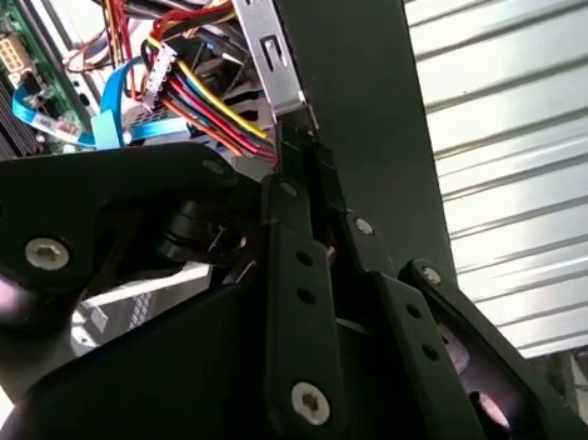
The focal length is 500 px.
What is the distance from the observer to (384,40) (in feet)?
0.498

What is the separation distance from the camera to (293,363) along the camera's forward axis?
0.231ft

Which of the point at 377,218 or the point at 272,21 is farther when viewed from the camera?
the point at 377,218

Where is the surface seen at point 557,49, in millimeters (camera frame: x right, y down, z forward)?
(176, -115, 336)

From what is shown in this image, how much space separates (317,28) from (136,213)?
87mm

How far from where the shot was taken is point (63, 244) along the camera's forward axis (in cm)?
7.2

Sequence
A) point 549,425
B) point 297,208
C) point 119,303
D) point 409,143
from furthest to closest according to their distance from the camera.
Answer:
point 119,303
point 409,143
point 297,208
point 549,425

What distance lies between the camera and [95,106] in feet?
1.063

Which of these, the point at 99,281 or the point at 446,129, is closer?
the point at 99,281

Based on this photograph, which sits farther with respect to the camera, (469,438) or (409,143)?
(409,143)

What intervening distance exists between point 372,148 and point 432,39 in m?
0.190

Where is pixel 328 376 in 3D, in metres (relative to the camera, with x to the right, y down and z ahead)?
(0.005, 0.022, 0.072)

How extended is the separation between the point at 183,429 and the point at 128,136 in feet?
0.746

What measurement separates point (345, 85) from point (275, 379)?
115mm

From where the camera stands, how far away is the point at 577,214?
0.417m

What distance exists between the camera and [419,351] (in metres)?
0.086

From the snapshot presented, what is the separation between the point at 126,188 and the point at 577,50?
0.348 m

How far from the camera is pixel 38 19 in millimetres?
289

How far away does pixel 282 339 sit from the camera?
0.240 ft

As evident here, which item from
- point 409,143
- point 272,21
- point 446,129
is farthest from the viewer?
point 446,129

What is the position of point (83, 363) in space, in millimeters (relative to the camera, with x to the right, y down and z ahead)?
(-27, 19, 63)

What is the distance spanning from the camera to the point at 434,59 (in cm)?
33.3

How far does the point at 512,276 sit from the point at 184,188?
1.357 feet
